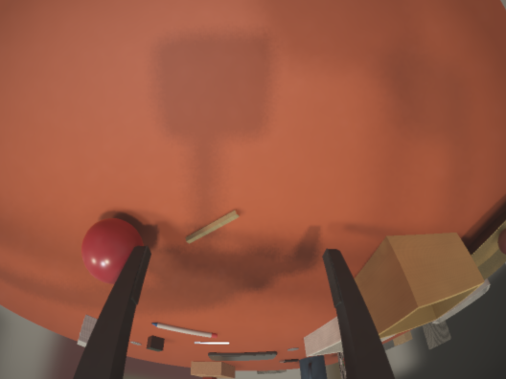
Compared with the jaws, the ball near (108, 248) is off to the left.
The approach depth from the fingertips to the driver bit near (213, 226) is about 0.7in.
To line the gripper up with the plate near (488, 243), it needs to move 13.6in to the right.
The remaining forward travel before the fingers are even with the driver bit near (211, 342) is 0.7in.
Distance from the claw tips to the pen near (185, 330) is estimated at 8.8in.
